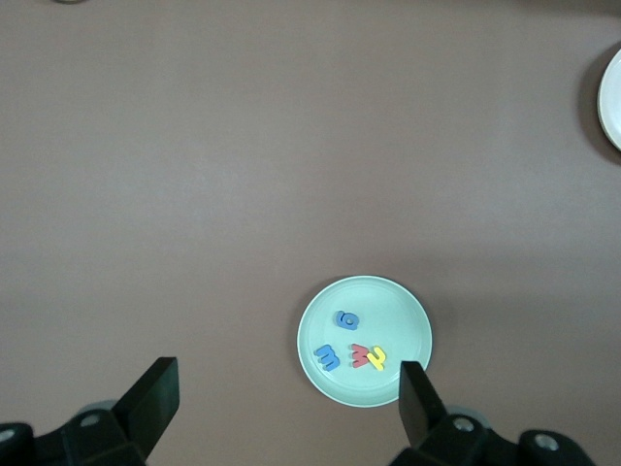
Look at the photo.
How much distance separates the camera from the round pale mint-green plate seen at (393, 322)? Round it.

0.58 m from the camera.

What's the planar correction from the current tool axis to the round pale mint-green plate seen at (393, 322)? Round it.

It's 0.13 m right and 0.10 m down.

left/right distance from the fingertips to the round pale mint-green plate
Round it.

Maybe 0.13 m right.

